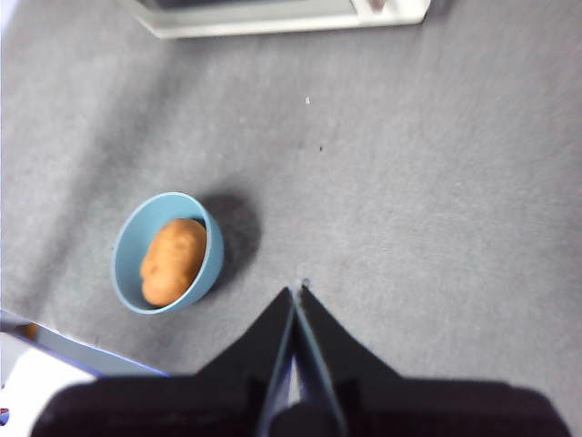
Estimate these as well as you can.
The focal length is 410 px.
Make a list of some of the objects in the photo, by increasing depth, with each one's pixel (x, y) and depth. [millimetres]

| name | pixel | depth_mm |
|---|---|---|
| brown potato | [174, 258] | 387 |
| blue bowl | [132, 242] | 433 |

